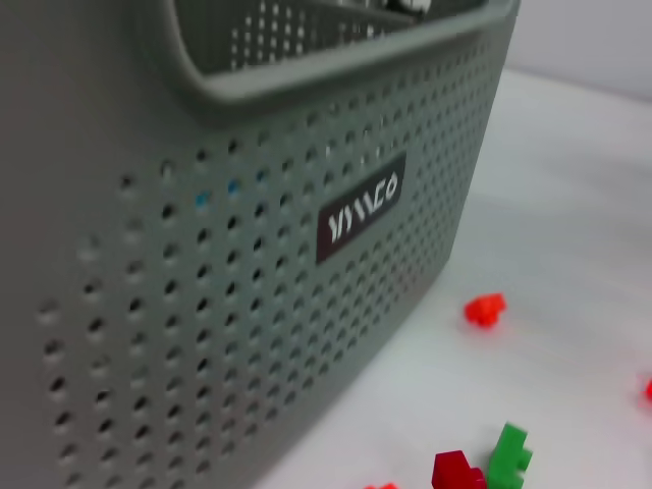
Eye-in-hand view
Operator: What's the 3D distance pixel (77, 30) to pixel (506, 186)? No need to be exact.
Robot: Around 450 millimetres.
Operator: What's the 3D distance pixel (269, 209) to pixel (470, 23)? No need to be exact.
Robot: Around 111 millimetres.
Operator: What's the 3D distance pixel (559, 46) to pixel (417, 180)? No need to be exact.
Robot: Around 663 millimetres.
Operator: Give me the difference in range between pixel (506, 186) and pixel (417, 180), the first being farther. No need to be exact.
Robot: Looks like 257 millimetres.
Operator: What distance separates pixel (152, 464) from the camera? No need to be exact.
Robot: About 173 millimetres.
